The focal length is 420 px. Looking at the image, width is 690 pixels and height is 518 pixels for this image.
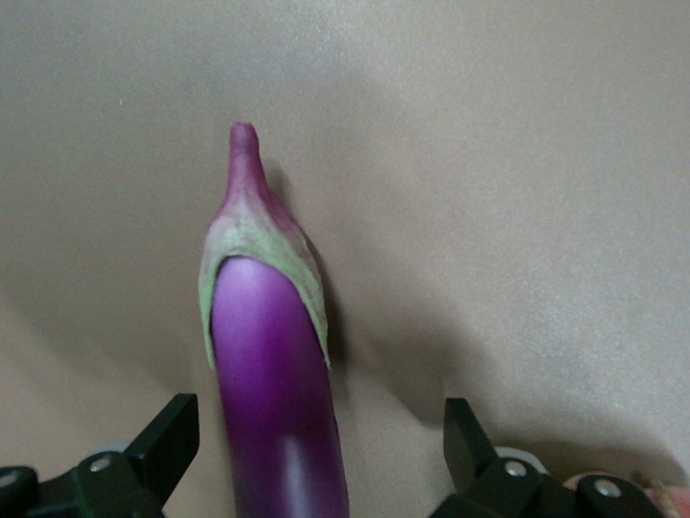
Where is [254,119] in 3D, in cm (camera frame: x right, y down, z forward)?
(-3.2, -5.0, 14.4)

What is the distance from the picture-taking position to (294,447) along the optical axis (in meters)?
0.117

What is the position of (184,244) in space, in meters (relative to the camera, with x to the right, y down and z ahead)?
(-0.060, -0.007, 0.152)

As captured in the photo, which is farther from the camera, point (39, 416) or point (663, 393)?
point (39, 416)

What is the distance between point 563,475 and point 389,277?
3.73 inches

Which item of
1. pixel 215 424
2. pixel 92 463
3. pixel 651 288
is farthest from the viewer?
pixel 215 424

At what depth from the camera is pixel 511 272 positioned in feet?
0.462

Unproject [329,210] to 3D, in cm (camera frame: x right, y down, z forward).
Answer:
(-0.7, -1.8, 14.5)

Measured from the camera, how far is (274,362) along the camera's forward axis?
0.113m

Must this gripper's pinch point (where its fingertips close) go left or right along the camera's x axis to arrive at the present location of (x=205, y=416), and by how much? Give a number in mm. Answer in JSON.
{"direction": "left", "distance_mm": 45}

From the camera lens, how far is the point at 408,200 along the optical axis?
0.465 ft

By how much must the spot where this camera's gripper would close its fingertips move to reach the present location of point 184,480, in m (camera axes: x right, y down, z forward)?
(-0.055, 0.024, 0.000)

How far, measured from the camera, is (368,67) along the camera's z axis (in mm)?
137

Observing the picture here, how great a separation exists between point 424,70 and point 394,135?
0.023 metres

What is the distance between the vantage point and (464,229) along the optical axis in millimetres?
141

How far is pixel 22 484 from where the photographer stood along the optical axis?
96 millimetres

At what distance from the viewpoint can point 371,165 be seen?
0.141 m

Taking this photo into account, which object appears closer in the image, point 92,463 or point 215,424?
point 92,463

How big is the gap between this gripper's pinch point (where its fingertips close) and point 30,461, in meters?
0.122

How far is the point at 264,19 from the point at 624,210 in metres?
0.134

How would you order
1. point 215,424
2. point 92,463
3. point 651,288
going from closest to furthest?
point 92,463, point 651,288, point 215,424

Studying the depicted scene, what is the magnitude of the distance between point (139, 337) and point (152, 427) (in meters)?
0.046

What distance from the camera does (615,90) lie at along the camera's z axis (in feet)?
0.423

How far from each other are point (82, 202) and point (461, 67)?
0.469 ft

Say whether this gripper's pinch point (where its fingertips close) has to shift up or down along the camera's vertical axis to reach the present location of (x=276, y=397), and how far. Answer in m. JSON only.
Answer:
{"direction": "up", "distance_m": 0.025}

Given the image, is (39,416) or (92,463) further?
(39,416)
